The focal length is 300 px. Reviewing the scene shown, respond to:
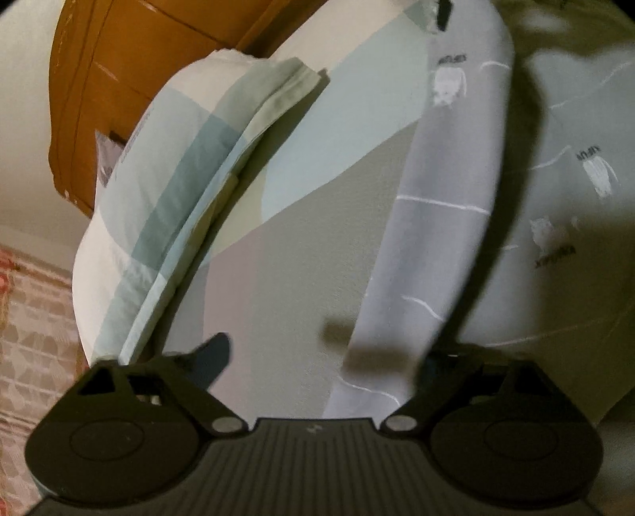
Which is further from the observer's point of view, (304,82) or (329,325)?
(304,82)

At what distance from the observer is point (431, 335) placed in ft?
0.381

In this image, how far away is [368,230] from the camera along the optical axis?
6.76 inches

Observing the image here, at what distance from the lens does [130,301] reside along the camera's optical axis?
37.6 cm

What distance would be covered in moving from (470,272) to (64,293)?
2.427 meters

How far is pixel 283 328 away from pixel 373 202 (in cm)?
10.8

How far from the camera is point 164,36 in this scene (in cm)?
49.2

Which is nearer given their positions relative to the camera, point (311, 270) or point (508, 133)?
point (508, 133)

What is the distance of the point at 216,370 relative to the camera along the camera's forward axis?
125 millimetres

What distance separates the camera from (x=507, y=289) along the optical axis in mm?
103

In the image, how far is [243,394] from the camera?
0.758 ft

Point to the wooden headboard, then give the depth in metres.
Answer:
(99, 79), 0.585 metres

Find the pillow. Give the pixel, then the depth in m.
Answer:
(167,206), 0.326 m

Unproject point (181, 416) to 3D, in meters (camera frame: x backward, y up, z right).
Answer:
(-0.060, -0.036, -0.032)

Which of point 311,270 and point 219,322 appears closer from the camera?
point 311,270

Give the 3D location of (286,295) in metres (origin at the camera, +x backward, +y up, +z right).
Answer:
(-0.218, -0.021, -0.020)

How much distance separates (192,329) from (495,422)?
0.370m

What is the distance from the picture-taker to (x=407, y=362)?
121 mm

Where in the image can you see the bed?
[310, 246]

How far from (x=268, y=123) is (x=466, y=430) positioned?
0.327 meters
